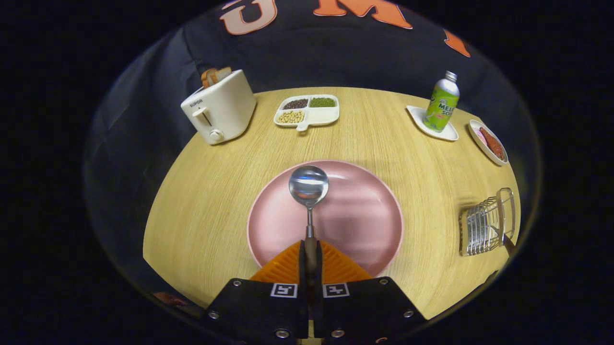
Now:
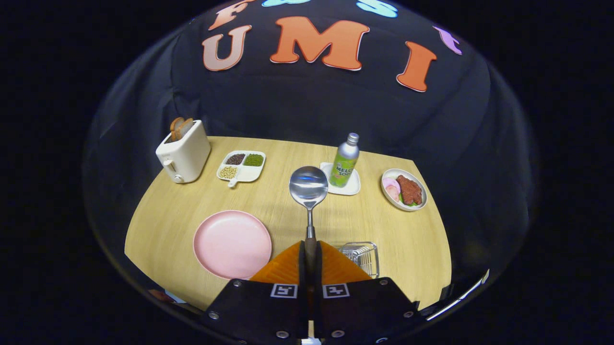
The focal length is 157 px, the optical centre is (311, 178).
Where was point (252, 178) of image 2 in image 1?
[328, 119]
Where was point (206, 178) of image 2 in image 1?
[257, 131]
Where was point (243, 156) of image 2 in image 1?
[306, 100]
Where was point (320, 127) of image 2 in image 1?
[387, 73]
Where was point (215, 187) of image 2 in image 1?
[274, 138]
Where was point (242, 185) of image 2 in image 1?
[315, 130]
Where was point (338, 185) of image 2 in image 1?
[437, 128]
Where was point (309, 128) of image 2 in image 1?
[374, 75]
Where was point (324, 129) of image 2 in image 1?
[392, 76]
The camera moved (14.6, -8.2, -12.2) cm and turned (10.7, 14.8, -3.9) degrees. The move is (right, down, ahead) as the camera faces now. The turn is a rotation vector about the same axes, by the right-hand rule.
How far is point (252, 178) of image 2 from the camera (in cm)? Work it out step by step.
In image 1: (328, 119)
Lens distortion: too large to triangulate
Depth by eye ≈ 46.8 cm
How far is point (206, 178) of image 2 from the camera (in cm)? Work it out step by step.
In image 1: (257, 131)
Lens distortion: too large to triangulate
Depth by eye ≈ 45.5 cm
